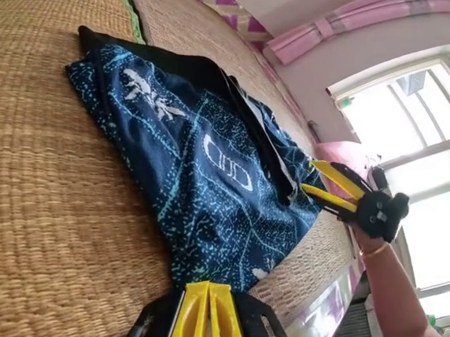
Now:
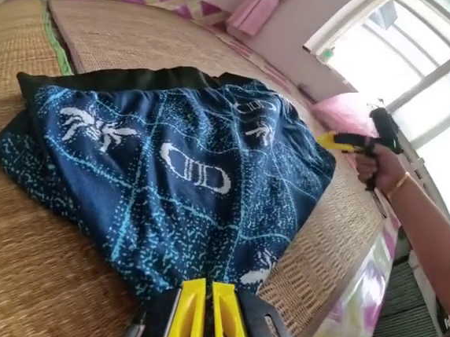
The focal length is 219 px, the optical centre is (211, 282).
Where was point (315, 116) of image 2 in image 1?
[316, 153]
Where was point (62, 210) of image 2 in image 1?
[121, 152]
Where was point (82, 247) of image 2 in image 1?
[133, 185]
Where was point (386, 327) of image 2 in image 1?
out of view
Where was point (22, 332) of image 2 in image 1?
[66, 236]
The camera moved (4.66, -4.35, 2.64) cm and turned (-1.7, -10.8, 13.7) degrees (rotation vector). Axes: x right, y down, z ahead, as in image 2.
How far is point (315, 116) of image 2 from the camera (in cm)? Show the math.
Same point in image 1: (316, 153)
Lens distortion: too large to triangulate
Estimated depth ≈ 87.8 cm
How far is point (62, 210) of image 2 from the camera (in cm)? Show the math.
Same point in image 1: (121, 152)
Lens distortion: too large to triangulate
Estimated depth ≈ 14.0 cm
